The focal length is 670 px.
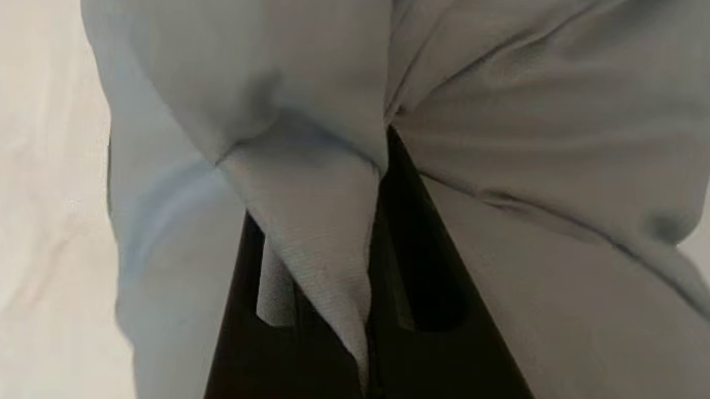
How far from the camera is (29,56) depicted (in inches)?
20.35

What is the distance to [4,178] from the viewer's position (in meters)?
0.561

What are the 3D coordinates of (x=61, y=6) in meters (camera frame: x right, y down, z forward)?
(-0.232, -0.151, 0.489)

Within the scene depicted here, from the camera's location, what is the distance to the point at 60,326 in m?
0.571

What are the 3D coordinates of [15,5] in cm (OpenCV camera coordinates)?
(-28.1, -16.0, 51.0)

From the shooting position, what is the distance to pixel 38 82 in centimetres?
51.9

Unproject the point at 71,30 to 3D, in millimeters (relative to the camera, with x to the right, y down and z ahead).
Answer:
(-223, -132, 490)

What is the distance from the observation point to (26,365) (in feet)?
1.981

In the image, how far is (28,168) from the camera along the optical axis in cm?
54.5

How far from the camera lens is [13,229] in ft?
1.867

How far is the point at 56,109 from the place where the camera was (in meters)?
0.516

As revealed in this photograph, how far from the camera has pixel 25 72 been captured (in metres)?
0.522
